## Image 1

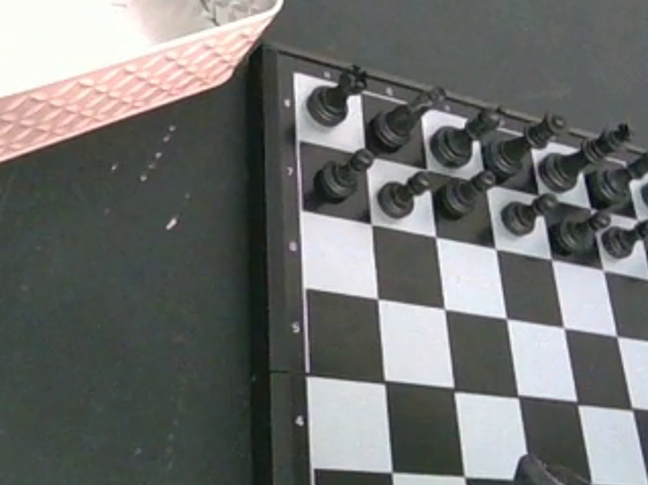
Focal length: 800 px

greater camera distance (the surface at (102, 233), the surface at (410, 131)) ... the surface at (410, 131)
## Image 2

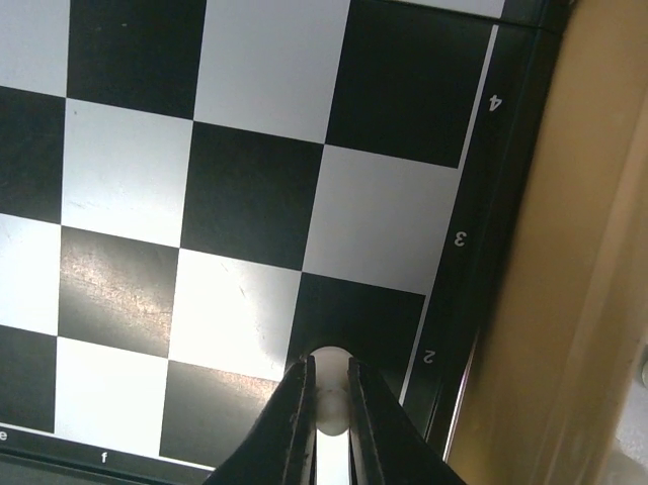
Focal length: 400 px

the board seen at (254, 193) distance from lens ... 10 cm
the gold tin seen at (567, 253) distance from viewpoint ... 7 cm
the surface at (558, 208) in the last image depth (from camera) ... 8 cm
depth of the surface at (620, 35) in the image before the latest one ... 50 cm
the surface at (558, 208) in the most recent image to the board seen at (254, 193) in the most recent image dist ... 7 cm
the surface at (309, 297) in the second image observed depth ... 10 cm
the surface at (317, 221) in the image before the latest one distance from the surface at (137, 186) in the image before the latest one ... 7 cm
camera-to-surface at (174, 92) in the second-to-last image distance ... 30 cm
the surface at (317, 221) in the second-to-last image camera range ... 31 cm
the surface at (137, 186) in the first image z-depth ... 29 cm
